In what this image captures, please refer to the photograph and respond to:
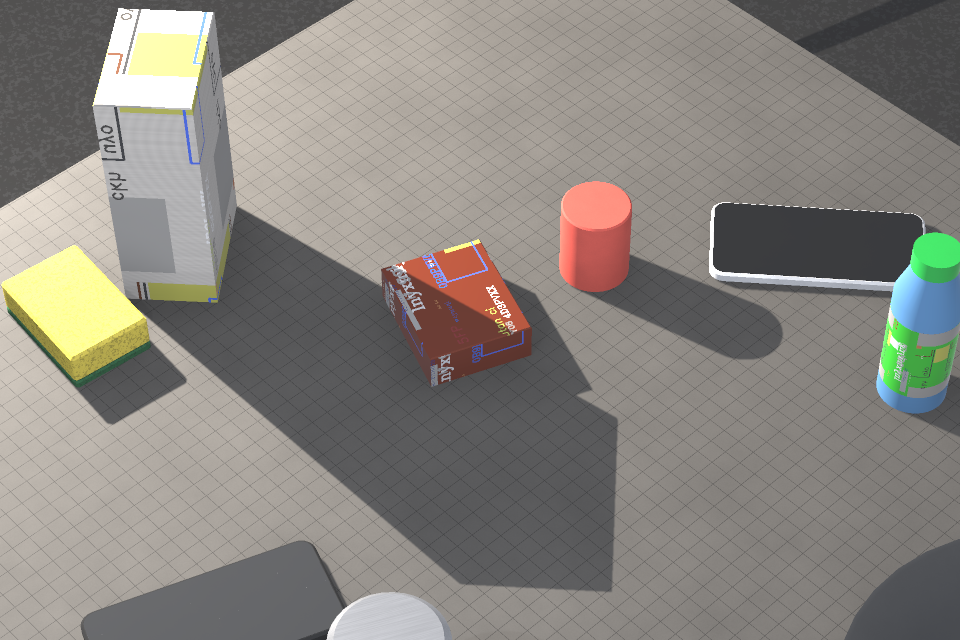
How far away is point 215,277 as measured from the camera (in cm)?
152.6

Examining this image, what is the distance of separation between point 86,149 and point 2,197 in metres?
0.121

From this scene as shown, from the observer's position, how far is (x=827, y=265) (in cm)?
154.9

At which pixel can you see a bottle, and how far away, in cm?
(922, 327), 141.4 cm

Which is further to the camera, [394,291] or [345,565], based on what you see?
[394,291]

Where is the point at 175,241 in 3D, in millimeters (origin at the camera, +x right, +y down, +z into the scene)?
(-197, -51, 1500)

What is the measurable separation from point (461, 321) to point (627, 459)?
0.141 meters

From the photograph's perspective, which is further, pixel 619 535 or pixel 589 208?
pixel 589 208

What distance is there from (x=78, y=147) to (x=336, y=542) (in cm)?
147.9

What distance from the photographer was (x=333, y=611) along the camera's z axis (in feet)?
4.464

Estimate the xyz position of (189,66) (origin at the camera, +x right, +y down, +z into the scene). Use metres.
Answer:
(-0.180, -0.157, 1.440)

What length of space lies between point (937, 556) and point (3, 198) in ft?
5.307

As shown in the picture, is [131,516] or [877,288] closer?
[131,516]

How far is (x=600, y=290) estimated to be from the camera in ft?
5.062

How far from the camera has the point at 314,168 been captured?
1628 mm

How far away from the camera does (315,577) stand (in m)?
1.377

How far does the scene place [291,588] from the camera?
1.372m

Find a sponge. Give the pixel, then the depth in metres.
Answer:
(76, 316), 1.494 metres

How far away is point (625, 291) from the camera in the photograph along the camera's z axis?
5.070ft
